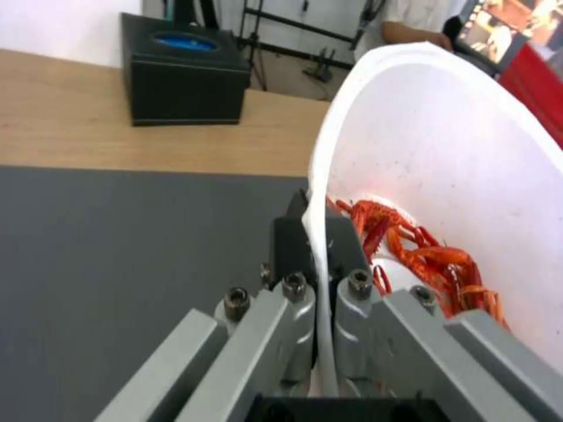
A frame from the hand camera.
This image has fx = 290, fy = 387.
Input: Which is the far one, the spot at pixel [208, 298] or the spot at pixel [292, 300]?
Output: the spot at pixel [208, 298]
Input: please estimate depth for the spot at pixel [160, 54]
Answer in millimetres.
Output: 464 mm
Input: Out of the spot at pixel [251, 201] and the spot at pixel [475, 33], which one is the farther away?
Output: the spot at pixel [475, 33]
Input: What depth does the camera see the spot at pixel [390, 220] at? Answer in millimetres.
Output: 218 mm
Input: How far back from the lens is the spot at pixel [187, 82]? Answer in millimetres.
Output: 493 mm
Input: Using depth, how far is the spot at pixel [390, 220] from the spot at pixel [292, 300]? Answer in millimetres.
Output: 147 mm
